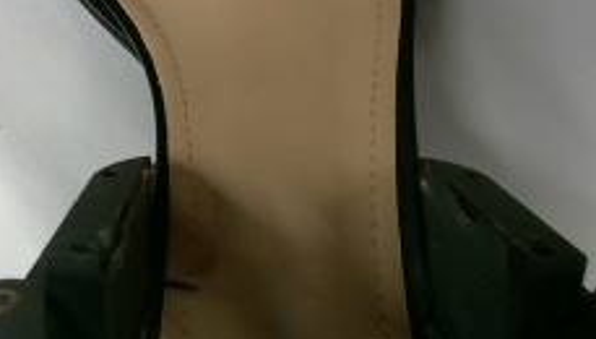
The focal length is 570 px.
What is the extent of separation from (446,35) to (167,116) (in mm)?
82

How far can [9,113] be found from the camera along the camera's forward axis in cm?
14.3

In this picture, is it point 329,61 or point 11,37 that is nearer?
point 329,61

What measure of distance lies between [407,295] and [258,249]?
0.076ft

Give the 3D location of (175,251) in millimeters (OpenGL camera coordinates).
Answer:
(-19, -13, -87)

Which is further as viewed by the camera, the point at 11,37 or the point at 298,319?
the point at 11,37

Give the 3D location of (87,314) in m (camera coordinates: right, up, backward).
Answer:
(-0.026, -0.018, -0.068)

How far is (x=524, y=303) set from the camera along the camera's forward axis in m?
0.070

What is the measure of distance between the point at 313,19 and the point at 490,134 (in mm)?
72

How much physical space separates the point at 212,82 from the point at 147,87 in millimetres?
57

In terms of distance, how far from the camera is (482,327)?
0.076 meters

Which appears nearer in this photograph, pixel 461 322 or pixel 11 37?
pixel 461 322

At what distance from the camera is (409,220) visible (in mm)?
90

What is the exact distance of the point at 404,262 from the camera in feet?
0.290

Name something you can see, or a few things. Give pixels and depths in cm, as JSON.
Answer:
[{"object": "tan insole", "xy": [269, 87], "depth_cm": 9.3}]

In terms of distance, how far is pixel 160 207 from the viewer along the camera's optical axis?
90 mm

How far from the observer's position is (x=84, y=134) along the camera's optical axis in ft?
0.474

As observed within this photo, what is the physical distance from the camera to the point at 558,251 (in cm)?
7.2
